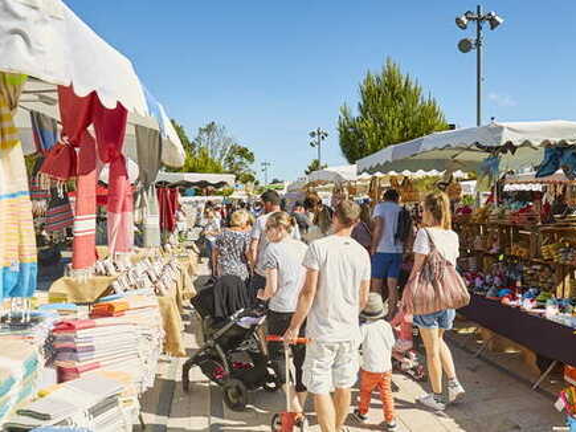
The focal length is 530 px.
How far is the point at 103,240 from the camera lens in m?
10.9

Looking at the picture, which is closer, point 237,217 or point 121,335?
point 121,335

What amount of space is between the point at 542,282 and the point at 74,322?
15.8ft

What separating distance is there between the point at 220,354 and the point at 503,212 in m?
4.05

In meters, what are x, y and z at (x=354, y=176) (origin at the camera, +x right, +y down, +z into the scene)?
(1.54, -0.90, 12.24)

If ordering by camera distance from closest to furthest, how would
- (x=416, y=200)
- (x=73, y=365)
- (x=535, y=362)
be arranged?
(x=73, y=365), (x=535, y=362), (x=416, y=200)

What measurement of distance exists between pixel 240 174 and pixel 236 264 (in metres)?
55.9

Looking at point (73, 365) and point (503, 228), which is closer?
point (73, 365)

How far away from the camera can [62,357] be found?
3489 mm

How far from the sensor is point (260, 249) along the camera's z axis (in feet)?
20.1

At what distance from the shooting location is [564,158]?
6957mm

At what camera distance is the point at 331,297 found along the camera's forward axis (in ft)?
11.2

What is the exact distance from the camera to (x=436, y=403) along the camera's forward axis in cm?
432

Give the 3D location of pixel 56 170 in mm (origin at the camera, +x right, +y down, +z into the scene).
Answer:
(-1900, -378, 4623)

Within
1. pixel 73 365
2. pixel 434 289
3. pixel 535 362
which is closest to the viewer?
pixel 73 365

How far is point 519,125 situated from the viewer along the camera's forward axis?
5.58 m

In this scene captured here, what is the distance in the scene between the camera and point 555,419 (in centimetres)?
407

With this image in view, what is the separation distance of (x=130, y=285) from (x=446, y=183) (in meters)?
6.24

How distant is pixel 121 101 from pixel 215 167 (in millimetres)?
46397

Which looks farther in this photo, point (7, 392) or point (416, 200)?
point (416, 200)

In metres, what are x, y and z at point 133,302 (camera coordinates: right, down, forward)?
(-1.18, 0.67, 4.24)

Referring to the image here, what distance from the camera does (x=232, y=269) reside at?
20.4ft

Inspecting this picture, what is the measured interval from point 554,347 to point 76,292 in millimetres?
4234
